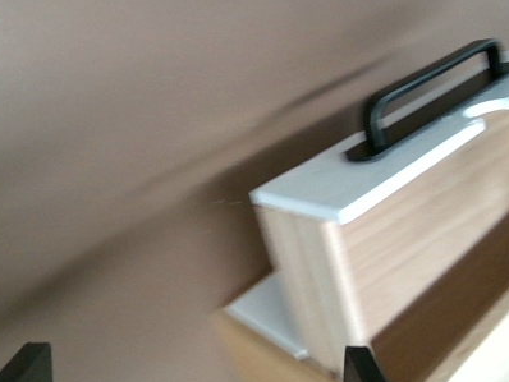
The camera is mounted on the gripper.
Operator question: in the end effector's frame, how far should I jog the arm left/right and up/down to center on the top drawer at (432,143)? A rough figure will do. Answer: Right by 14 cm, up by 6 cm
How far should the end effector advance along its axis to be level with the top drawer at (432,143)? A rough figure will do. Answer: 15 cm
